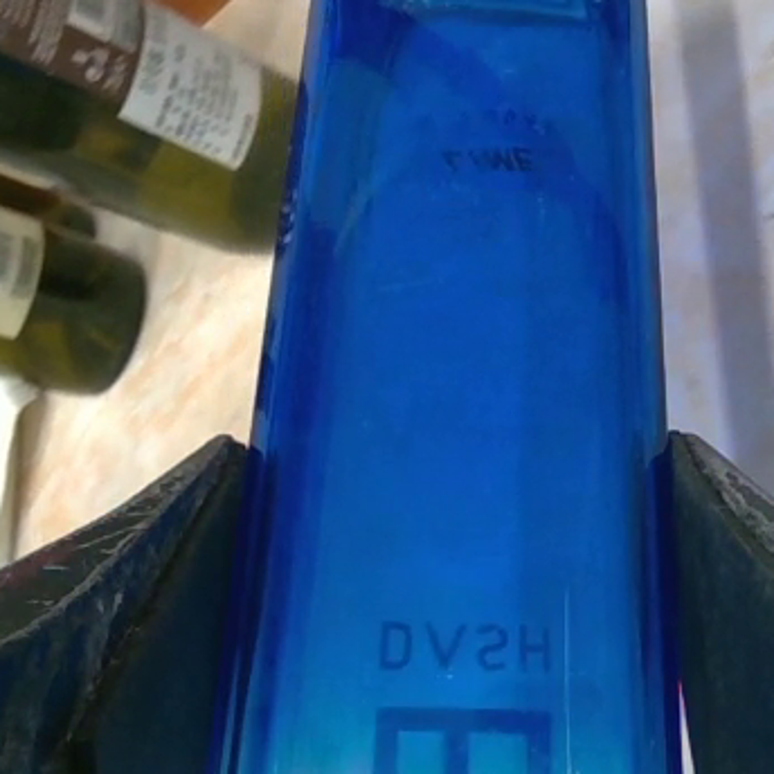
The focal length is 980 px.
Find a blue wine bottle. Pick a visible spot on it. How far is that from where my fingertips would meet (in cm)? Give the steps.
Where the fingertips would meet: pixel (458, 456), depth ≈ 14.9 cm
Blue wine bottle: pixel (446, 718), depth ≈ 11.5 cm
Ahead = object depth − fingertip depth = 11.5 − 14.9 = -3.4 cm
Right of the fingertips ≈ -0.1 cm
Down from the fingertips ≈ 2.6 cm
Distance = √(ahead² + right² + down²) = √((-3.4)² + (-0.1)² + 2.6²) = 4.3 cm
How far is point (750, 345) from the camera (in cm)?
22.2
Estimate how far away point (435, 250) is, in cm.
14.4
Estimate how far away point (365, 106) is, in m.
0.157
